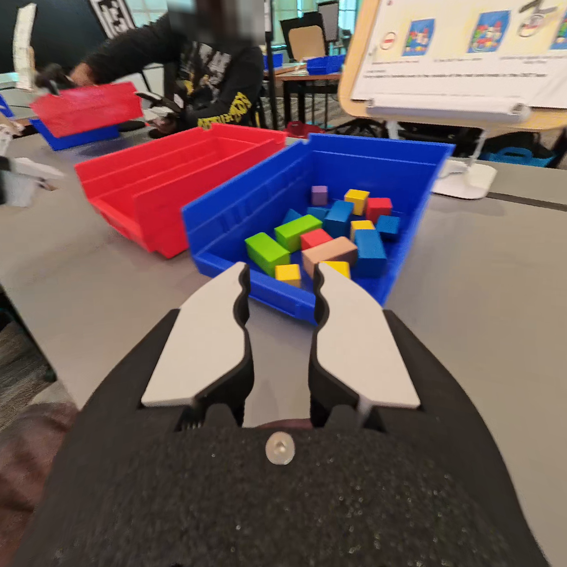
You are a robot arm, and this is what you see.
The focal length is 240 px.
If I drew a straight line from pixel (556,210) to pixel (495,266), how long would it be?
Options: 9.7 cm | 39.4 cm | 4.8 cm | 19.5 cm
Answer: 19.5 cm
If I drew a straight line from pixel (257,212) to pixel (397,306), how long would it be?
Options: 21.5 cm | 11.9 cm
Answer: 21.5 cm
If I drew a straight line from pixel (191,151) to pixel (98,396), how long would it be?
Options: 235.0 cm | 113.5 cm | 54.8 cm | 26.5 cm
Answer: 54.8 cm
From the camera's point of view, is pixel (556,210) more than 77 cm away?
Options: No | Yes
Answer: No
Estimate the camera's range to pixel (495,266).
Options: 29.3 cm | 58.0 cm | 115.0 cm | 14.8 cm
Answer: 29.3 cm
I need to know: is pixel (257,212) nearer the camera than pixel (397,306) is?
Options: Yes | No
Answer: No
